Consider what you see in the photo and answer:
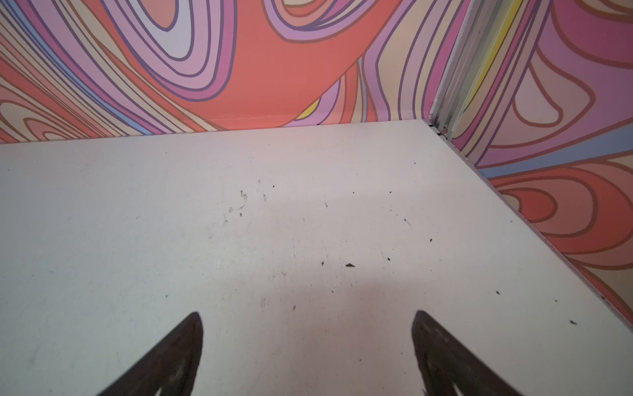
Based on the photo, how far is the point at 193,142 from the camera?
35.1 centimetres

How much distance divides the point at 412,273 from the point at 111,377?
23.4 centimetres

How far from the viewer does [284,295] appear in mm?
183

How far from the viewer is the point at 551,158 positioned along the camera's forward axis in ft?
0.863

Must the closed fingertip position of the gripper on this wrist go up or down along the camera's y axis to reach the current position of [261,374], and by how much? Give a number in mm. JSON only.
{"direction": "down", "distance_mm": 60}

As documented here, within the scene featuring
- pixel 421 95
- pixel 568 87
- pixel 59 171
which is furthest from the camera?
pixel 421 95

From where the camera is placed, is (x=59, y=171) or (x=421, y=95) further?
(x=421, y=95)

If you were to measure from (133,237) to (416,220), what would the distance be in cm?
29.6

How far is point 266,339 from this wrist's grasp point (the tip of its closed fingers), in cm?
8.6

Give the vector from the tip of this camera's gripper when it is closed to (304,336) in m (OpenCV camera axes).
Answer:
(0.000, 0.045, 0.068)

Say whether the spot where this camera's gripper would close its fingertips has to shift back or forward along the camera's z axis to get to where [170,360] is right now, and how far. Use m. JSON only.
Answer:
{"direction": "back", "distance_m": 0.022}

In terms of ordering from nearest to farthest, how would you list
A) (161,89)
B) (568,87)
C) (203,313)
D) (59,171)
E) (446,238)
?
(203,313) < (446,238) < (568,87) < (59,171) < (161,89)

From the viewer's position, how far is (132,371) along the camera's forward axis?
6.5cm

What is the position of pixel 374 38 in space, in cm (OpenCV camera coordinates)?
(10.6, -23.1, 34.4)

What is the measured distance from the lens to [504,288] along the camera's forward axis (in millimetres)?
183

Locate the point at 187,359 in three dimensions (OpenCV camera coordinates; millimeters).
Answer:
(-44, 56, 81)

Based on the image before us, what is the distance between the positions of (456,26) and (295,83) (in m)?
0.262

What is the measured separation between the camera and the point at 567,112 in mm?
245

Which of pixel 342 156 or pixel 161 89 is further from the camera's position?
pixel 161 89

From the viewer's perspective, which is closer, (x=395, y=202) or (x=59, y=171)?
(x=395, y=202)

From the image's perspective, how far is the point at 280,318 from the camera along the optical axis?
6.74 inches

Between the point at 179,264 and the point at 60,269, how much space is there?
0.364ft

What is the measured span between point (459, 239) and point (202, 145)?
0.355 metres

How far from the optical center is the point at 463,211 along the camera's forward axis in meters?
0.240

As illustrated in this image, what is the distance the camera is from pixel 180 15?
31.1 centimetres

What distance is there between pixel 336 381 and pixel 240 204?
0.181 m

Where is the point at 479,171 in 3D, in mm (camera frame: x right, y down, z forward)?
(287, -41, 367)
